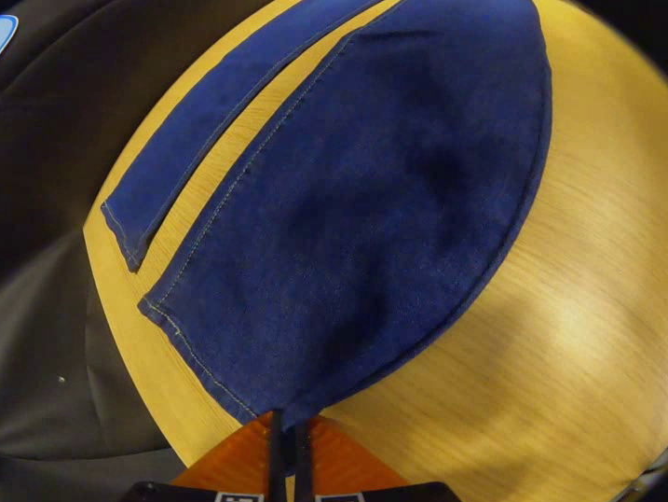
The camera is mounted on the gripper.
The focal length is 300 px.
* **the spot at pixel x=211, y=257 depth estimate:** 18.0 cm
* **the spot at pixel x=389, y=482 or the spot at pixel x=270, y=203 in front:** the spot at pixel x=389, y=482
* **further back: the spot at pixel x=102, y=421 or the spot at pixel x=229, y=224:** the spot at pixel x=102, y=421
* **the spot at pixel x=315, y=123 depth estimate:** 17.4 cm
* **the spot at pixel x=325, y=328 camera depth:** 12.9 cm
* **the spot at pixel x=229, y=224 / the spot at pixel x=389, y=482 distance:** 17.6 cm
